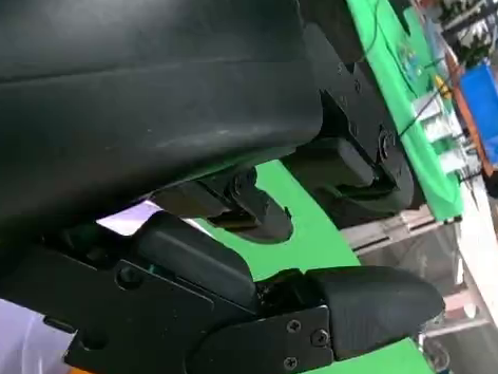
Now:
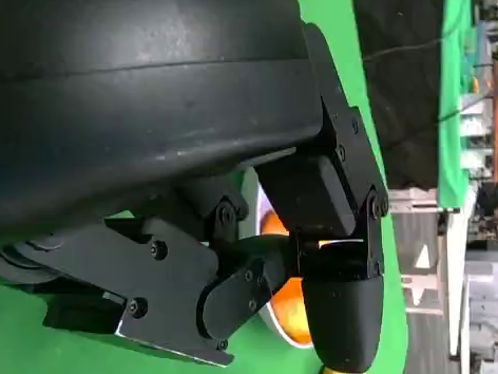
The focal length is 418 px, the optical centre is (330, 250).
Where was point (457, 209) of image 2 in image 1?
[458, 216]
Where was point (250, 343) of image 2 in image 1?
out of view
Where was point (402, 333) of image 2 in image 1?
out of view
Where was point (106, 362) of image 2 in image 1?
out of view
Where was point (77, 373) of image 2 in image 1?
out of view
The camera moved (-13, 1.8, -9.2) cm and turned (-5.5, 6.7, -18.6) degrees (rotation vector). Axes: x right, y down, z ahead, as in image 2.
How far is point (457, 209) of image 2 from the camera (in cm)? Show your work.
Same point in image 1: (458, 216)
Lens distortion: small
Corrected for the turn = (458, 216) rotated by (5.5, -6.7, 18.6) degrees = (418, 212)
Parallax in x = 418 - 457 = -39 px
Pixels from centre = 418 - 330 = 88 px
Depth = (focal length * move right - pixels from centre * move ahead) / parallax = (418 * (-13) - 88 * (-9.2)) / (-39) = (-5434 - (-809.6)) / (-39) = -4624.4 / (-39) = 118.6 cm
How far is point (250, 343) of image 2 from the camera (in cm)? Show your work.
Same point in image 1: out of view, so can't triangulate
Depth ≈ 29.0 cm
